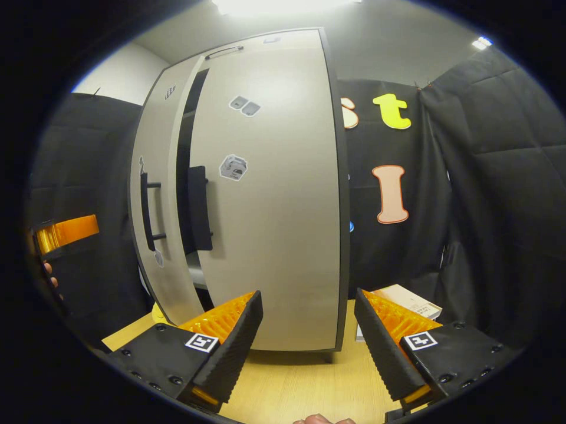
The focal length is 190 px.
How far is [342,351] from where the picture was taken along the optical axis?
385 mm

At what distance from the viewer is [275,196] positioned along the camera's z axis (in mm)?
257

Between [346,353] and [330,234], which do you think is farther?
[346,353]

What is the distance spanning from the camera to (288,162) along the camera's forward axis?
25.3 centimetres

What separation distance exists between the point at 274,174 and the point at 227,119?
4.76 inches

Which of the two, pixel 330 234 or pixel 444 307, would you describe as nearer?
pixel 330 234

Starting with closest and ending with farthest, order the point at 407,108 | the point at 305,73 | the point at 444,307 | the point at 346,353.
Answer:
the point at 305,73
the point at 346,353
the point at 444,307
the point at 407,108

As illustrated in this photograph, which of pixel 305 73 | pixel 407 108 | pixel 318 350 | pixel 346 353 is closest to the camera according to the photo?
pixel 305 73

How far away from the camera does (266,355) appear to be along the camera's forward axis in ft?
1.301

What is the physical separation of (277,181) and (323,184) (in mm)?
66

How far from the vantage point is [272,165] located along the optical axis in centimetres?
25.2

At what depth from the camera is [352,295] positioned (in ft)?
2.469

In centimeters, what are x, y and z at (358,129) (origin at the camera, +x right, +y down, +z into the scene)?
(33.5, -43.8, 74.2)

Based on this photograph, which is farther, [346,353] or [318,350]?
[346,353]

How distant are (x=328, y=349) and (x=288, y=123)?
494 millimetres

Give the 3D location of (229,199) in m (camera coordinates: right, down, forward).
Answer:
(-0.074, -0.020, 0.253)

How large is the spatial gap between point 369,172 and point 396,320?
772 millimetres

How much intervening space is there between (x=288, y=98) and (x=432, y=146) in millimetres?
883

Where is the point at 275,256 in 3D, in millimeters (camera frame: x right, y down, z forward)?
(-12, 73, 266)

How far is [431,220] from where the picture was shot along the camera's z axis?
2.252 ft

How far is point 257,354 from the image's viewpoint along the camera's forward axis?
0.402m

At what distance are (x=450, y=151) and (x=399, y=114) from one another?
0.349 metres

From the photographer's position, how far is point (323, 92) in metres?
0.244
